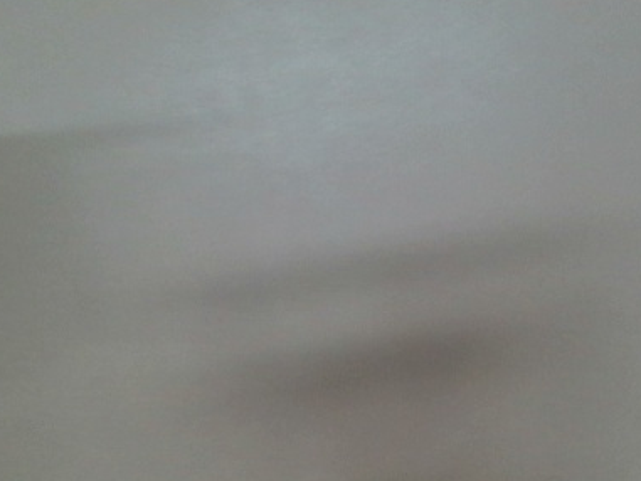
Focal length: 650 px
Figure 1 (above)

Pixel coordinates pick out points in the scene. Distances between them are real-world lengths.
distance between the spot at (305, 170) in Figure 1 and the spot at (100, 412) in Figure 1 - 277 mm
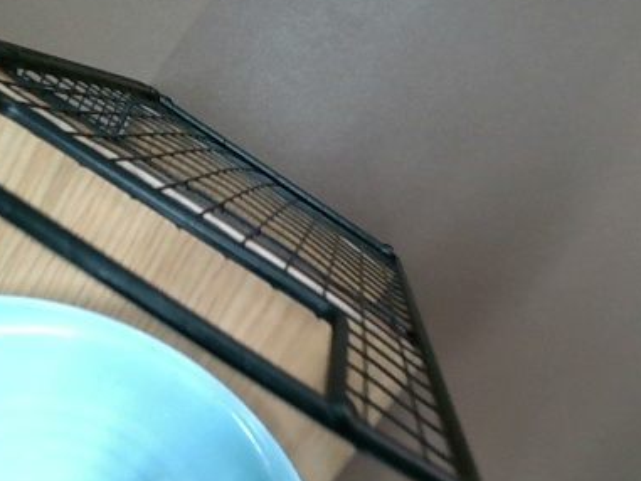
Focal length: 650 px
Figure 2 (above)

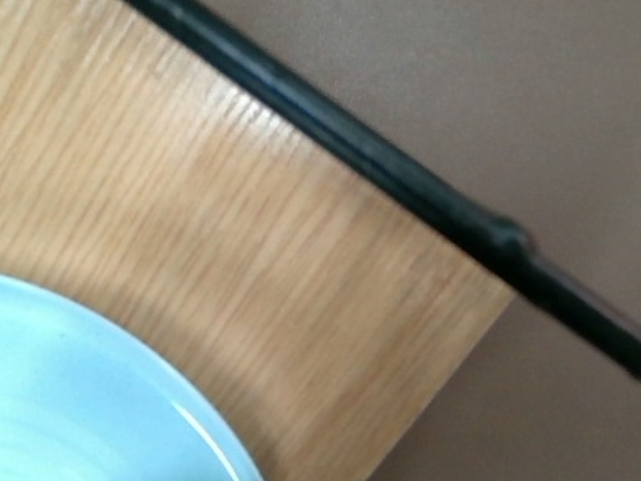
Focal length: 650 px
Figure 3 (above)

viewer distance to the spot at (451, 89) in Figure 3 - 310 mm
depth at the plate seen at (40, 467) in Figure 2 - 193 mm
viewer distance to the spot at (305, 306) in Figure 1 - 542 mm
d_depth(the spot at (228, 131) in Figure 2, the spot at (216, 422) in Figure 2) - 164 mm
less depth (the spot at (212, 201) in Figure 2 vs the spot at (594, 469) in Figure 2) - The spot at (212, 201) in Figure 2
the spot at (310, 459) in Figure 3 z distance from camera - 169 mm
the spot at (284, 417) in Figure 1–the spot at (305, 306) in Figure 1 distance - 101 mm
